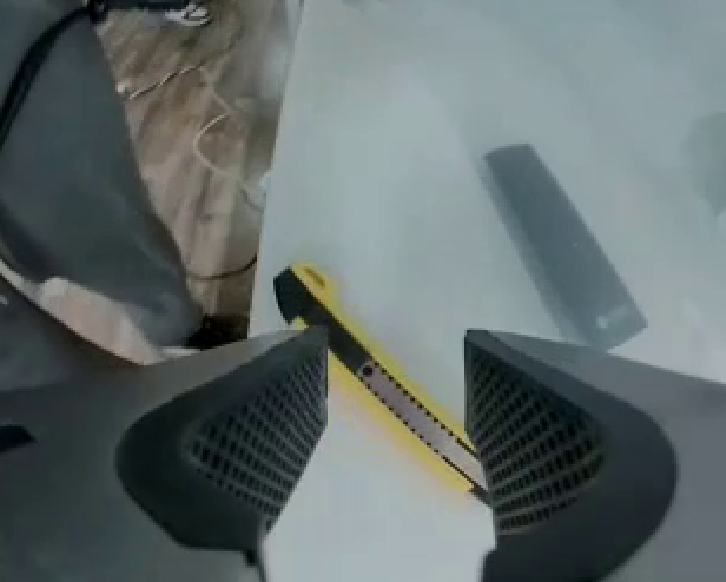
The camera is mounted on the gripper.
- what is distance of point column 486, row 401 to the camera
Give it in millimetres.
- About 103 millimetres
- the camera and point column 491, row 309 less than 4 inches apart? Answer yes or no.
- No
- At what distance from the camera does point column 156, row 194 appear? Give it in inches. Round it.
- About 46 inches
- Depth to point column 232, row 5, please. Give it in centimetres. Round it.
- About 159 centimetres
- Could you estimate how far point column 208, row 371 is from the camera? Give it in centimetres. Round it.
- About 8 centimetres
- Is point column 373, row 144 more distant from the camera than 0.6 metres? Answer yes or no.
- No
